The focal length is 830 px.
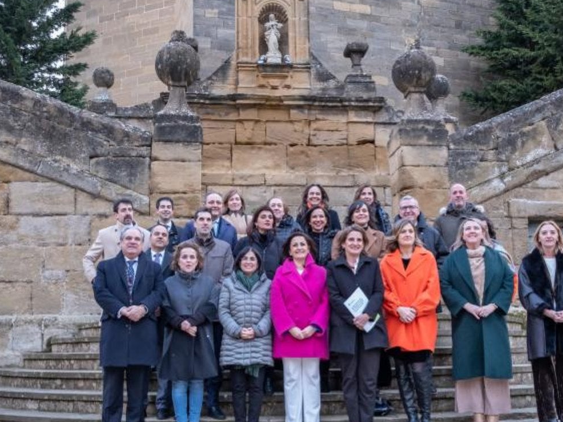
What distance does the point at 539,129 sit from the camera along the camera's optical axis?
10.3 metres

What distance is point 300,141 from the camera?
12950 mm

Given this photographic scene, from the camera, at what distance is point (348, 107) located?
1298 cm

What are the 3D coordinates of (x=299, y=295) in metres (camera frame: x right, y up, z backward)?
(0.14, -0.66, -6.52)

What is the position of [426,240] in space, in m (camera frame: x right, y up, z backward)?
(1.33, -0.27, -7.55)

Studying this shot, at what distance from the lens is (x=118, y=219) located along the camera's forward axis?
7651mm

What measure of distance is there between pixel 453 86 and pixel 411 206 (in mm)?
15803

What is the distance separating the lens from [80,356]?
8.21 m

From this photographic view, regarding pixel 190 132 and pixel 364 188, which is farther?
pixel 190 132

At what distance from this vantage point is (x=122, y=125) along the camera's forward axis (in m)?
9.65

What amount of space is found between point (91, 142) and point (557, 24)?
13.5 meters

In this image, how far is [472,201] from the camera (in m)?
10.1

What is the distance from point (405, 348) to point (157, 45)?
16.3 metres

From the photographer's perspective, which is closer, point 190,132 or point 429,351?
point 429,351

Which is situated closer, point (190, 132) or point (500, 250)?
point (500, 250)

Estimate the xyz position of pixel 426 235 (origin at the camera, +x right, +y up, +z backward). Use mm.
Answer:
(1331, -221, -7572)

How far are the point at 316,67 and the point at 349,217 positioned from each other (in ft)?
22.7

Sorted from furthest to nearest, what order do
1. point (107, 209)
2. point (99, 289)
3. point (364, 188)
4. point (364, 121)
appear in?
point (364, 121), point (107, 209), point (364, 188), point (99, 289)

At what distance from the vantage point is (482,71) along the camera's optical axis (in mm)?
22889

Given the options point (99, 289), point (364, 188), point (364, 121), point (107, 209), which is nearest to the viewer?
point (99, 289)

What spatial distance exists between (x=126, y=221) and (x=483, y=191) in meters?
4.68

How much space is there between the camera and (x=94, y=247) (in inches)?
305

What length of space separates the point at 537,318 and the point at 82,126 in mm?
5589
